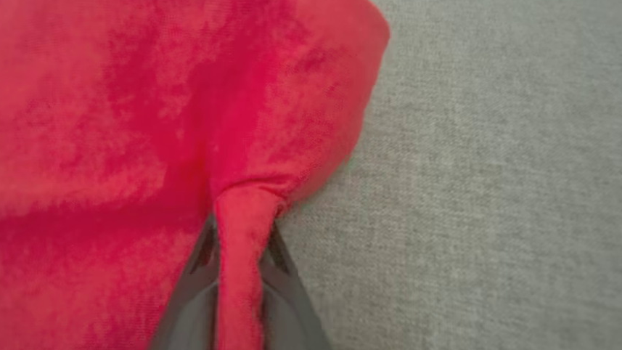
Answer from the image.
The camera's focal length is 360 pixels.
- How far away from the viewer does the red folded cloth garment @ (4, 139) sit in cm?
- about 8.5 cm
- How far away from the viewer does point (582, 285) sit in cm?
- about 9.2 cm
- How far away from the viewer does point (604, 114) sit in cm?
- about 12.6 cm
